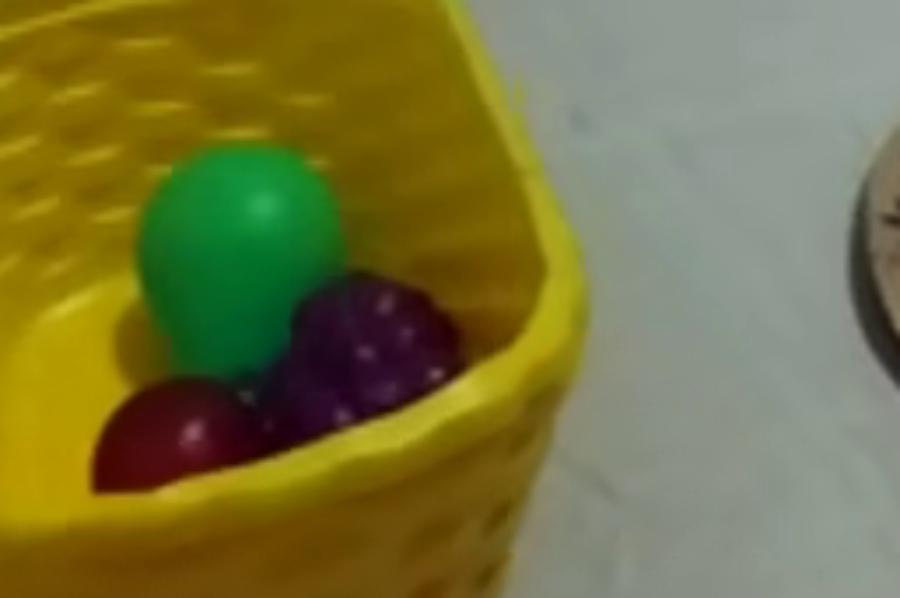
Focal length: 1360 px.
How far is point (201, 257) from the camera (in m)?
0.36
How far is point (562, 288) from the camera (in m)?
0.25
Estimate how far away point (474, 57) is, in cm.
32.5
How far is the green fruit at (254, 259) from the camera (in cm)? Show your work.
Actual size ≈ 5.8 cm
Edges: (140, 276), (341, 247)
Apparent size = sqrt((341 - 140)^2 + (276 - 247)^2) = 203 px
Distance = focal length * actual size / apparent size = 1360 * 5.8 / 203 = 38.9 cm
